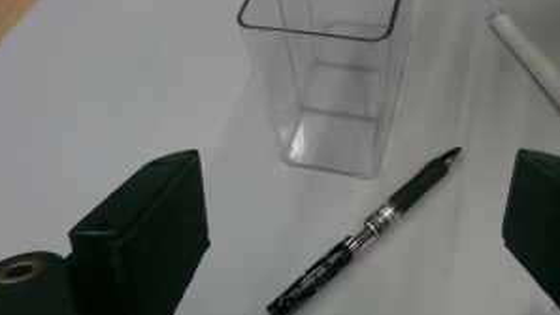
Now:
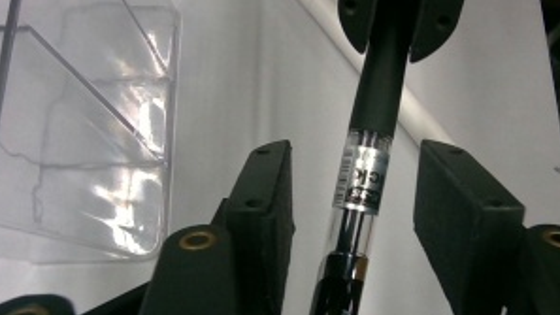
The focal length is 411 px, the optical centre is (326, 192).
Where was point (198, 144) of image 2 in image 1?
[414, 115]
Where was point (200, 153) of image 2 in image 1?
[415, 121]
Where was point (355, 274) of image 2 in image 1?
moved
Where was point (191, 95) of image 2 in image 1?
[413, 84]
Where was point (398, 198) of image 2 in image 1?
out of view
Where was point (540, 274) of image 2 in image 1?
on the gripper
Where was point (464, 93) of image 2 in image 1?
out of view
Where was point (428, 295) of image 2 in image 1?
out of view
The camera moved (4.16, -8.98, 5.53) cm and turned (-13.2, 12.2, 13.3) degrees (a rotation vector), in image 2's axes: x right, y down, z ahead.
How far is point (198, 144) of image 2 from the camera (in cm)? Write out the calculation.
In image 1: (414, 115)
Lens distortion: small
With the camera's turn undone = (414, 115) rotated by (13.2, -12.2, -13.3) degrees = (296, 4)
Disparity in y = 4 − 144 = -140 px
Pixels from centre = 4 − 192 = -188 px
Depth = (focal length × move down − pixels from centre × move ahead) ÷ disparity = (411 × (-8.98) − (-188) × 5.53) ÷ (-140) = (-3690.78 − (-1039.64)) ÷ (-140) = -2651.14 ÷ (-140) = 18.9 cm
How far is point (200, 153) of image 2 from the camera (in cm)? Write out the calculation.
In image 1: (415, 121)
Lens distortion: small
With the camera's turn undone = (415, 121) rotated by (13.2, -12.2, -13.3) degrees = (299, 11)
Disparity in y = 11 − 153 = -142 px
Pixels from centre = 11 − 192 = -181 px
Depth = (focal length × move down − pixels from centre × move ahead) ÷ disparity = (411 × (-8.98) − (-181) × 5.53) ÷ (-142) = (-3690.78 − (-1000.93)) ÷ (-142) = -2689.85 ÷ (-142) = 18.9 cm
